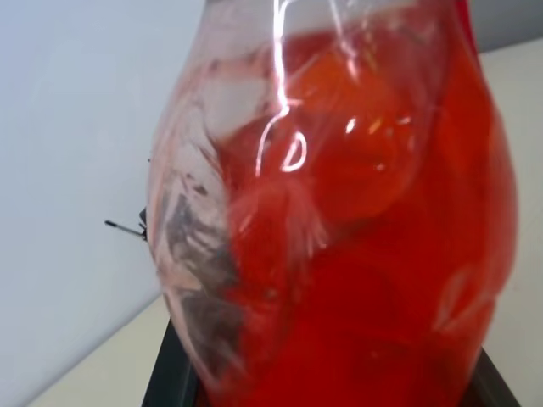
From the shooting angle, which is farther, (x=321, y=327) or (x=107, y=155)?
(x=107, y=155)

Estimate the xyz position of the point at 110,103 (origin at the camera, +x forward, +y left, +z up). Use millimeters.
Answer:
(467, 226, 143)

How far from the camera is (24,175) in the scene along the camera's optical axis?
0.43m

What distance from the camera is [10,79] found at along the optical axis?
0.41 meters

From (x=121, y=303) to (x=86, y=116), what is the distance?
285 mm

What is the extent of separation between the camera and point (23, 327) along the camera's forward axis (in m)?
0.46

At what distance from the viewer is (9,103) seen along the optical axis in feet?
1.35

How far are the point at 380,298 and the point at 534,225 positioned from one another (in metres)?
0.27

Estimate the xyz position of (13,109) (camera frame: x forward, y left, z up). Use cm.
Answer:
(41.4, 32.4, 12.0)

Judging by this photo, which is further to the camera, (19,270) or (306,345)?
(19,270)

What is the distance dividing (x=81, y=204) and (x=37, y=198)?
2.08 inches

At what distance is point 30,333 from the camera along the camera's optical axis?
47.0 centimetres

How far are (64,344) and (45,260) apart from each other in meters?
0.14

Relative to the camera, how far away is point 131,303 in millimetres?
528

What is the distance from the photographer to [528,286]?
24.5 cm

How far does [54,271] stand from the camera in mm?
468

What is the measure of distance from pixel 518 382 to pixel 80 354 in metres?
0.54

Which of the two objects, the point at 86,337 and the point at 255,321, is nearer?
the point at 255,321

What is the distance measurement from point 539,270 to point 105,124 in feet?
1.69

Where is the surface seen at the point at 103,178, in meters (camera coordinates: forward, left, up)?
(0.476, 0.241, 0.038)

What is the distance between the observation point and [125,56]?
1.530 feet
